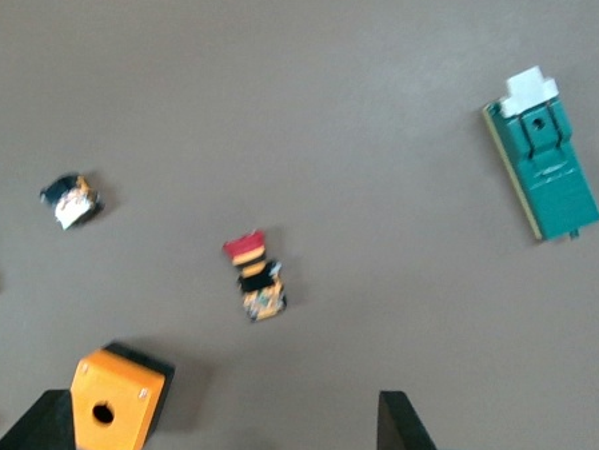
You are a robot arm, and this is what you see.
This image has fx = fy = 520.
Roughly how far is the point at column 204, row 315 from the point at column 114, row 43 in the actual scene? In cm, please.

Roughly 27.1 cm.

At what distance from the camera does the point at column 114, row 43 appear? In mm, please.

Roughly 478 mm.

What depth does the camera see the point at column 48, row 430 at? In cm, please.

Roughly 12.7 cm.

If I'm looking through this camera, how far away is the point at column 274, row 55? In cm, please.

Roughly 46.2 cm.

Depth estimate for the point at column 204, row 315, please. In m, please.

Roughly 0.488 m.

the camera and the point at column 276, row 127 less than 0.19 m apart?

No.

